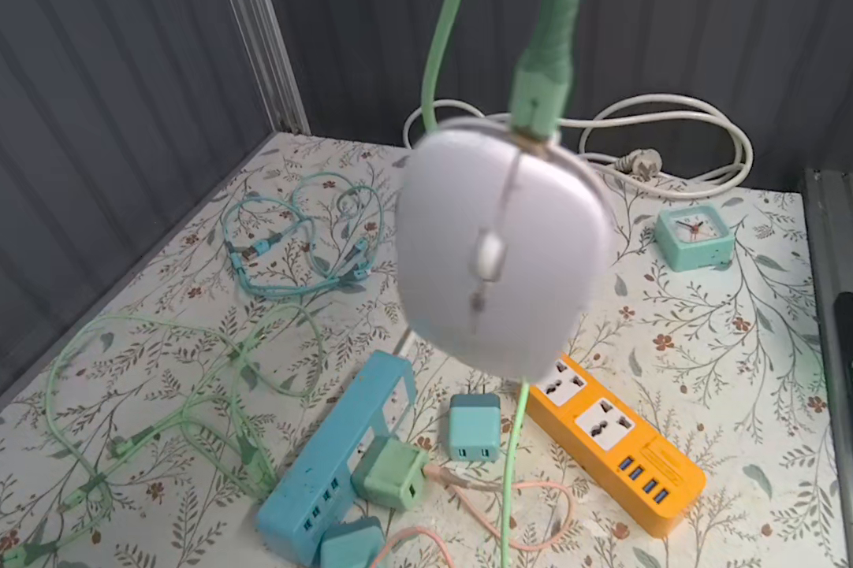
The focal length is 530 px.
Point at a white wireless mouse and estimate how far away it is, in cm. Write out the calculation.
Position in the image: (503, 217)
Edge pixels: (441, 349), (541, 144)
Span in pixels = √((541 − 441)² + (349 − 144)²) = 228 px
Actual span ≈ 5.2 cm
Distance from the camera = focal length × actual span / span in pixels = 530 × 5.2 / 228 = 12.1 cm
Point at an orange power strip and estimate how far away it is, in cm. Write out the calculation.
Position in the image: (639, 467)
Edge pixels: (587, 472), (639, 417)
Span in pixels = √((639 − 587)² + (472 − 417)²) = 76 px
Actual span ≈ 5.5 cm
Distance from the camera = focal length × actual span / span in pixels = 530 × 5.5 / 76 = 38.4 cm
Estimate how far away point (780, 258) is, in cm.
54.9
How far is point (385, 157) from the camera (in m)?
0.717
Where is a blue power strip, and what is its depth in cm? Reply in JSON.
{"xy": [308, 503], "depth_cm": 35.1}
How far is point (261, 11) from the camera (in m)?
0.717
